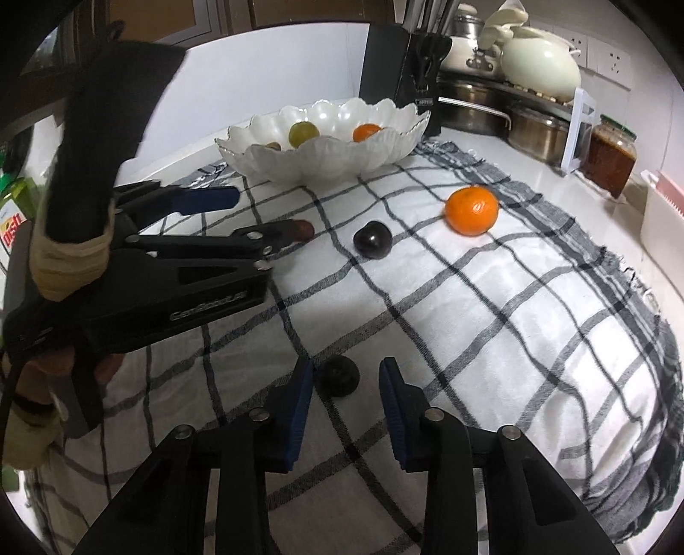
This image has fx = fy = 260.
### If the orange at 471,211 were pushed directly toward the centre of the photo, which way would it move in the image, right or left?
left

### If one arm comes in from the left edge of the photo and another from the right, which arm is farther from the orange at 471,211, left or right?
left

